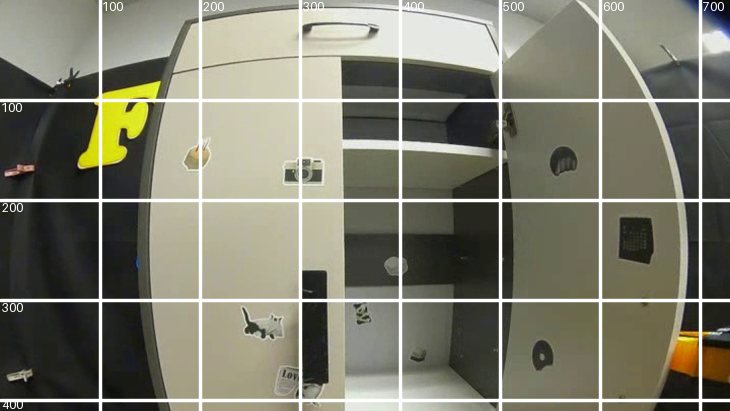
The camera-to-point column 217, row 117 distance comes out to 15.6 inches.
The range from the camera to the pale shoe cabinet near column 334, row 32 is 17.6 inches.
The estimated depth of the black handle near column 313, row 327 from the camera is 12.8 inches.
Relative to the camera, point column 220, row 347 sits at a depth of 13.4 inches.
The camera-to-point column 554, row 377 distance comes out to 10.8 inches.
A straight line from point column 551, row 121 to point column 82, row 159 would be 43.4 inches long.
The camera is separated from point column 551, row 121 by 12.7 inches.
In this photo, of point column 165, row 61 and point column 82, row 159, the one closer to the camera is point column 82, row 159.
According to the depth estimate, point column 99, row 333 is 24.3 inches from the camera.
